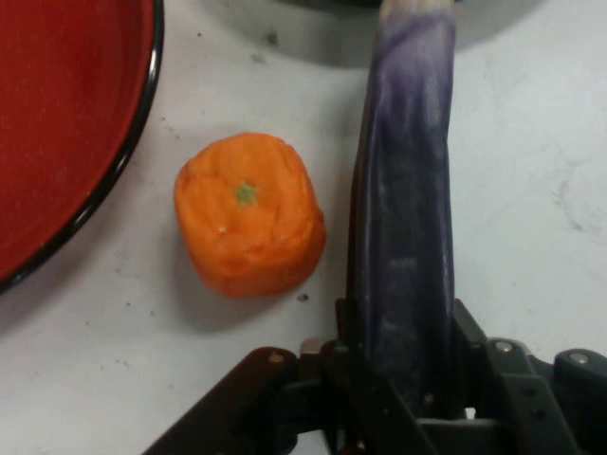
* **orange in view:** Yes
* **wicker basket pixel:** Wicker basket not found
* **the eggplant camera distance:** 17.7 centimeters
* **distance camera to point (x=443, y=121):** 18.9 centimeters
